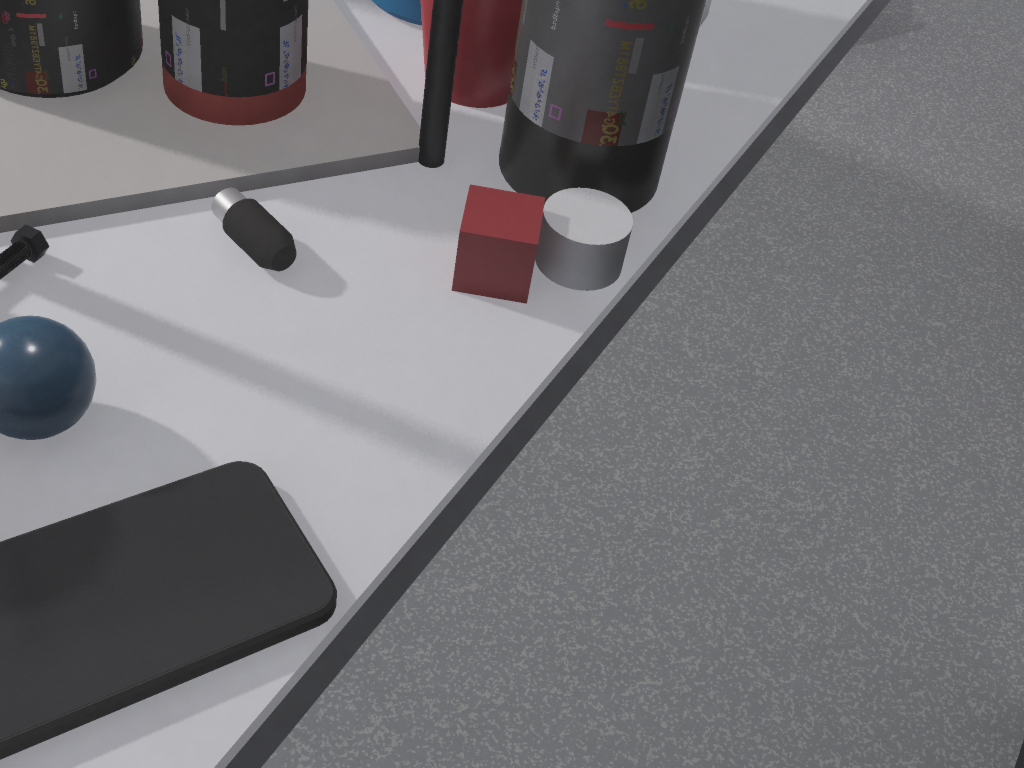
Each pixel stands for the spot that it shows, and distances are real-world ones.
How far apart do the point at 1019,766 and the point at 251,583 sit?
3.172 feet

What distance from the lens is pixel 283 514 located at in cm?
44.8

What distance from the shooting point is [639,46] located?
53.7 centimetres

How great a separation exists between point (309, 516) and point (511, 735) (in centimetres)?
74.8

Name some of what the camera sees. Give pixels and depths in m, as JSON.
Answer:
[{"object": "cube", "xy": [498, 243], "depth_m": 0.531}, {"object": "plug", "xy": [254, 230], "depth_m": 0.536}]

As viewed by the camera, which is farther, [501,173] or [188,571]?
[501,173]

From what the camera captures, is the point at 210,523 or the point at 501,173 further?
the point at 501,173

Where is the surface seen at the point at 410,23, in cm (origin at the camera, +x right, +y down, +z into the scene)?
(-5.3, -18.9, 69.6)

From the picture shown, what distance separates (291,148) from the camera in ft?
1.94

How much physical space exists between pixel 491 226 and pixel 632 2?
10.4 cm

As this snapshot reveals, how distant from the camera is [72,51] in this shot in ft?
1.89

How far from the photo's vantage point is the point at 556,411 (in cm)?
144.1

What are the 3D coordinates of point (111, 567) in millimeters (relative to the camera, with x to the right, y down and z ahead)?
(-128, 59, 424)

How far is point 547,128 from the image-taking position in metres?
0.57

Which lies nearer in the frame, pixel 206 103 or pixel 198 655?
pixel 198 655

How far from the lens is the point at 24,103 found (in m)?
0.59

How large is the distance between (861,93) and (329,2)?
1469mm

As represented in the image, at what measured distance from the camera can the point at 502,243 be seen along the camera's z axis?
0.53 meters
